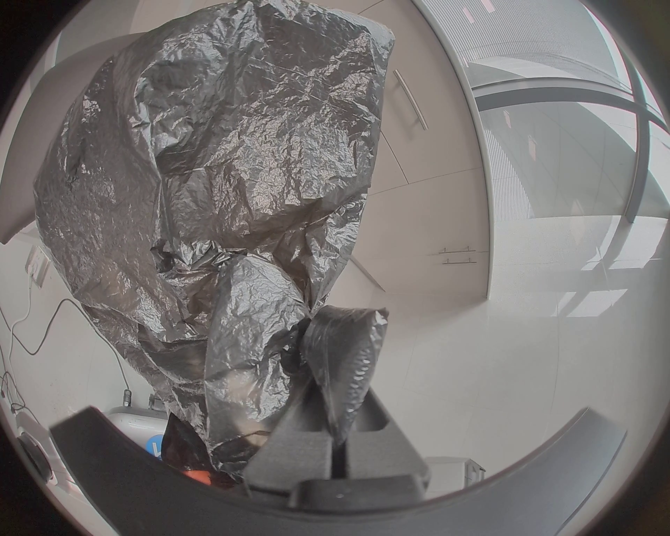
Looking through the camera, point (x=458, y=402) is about 67 cm away.
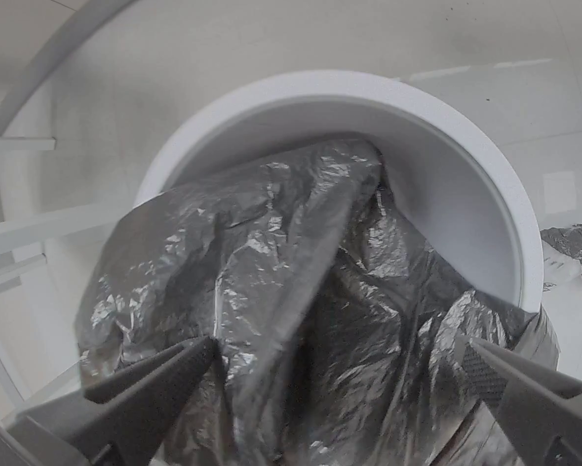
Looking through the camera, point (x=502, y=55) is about 23 cm away.
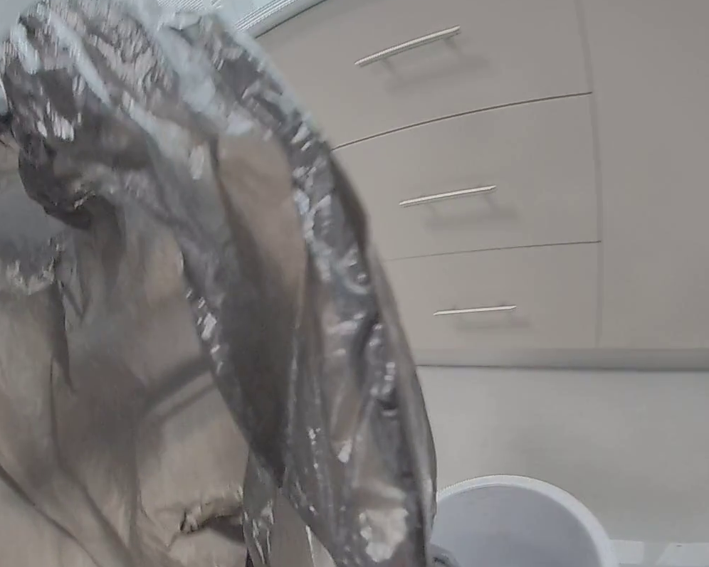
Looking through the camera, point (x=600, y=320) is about 56 cm away.
